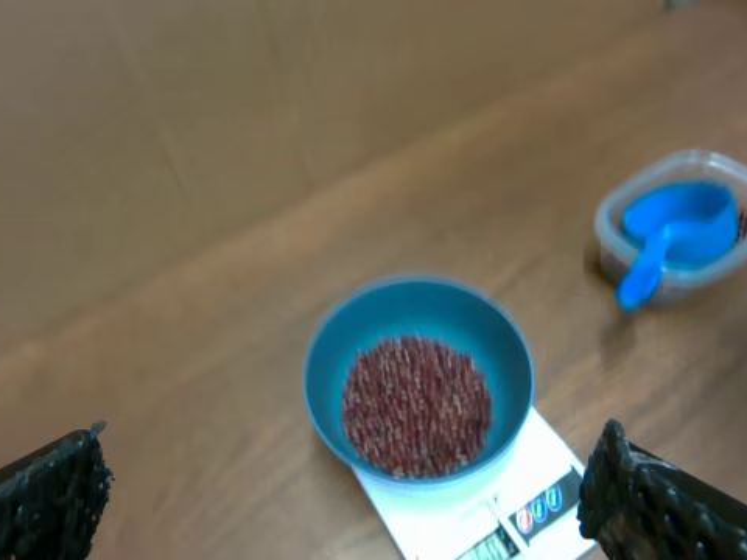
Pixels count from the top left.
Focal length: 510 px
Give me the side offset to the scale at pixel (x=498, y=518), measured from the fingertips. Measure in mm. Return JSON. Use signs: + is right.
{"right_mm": 109}
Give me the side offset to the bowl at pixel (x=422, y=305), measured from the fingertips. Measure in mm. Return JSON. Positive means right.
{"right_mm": 59}
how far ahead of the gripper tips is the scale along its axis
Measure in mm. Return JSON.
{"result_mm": 190}
